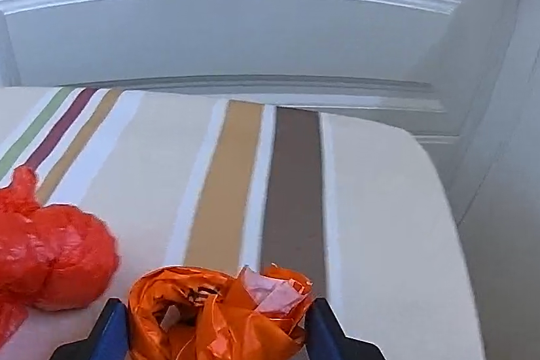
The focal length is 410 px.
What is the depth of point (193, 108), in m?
0.26
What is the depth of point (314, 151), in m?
0.23
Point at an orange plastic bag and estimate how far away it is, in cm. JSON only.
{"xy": [208, 333], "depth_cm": 10.7}
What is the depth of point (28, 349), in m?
0.14
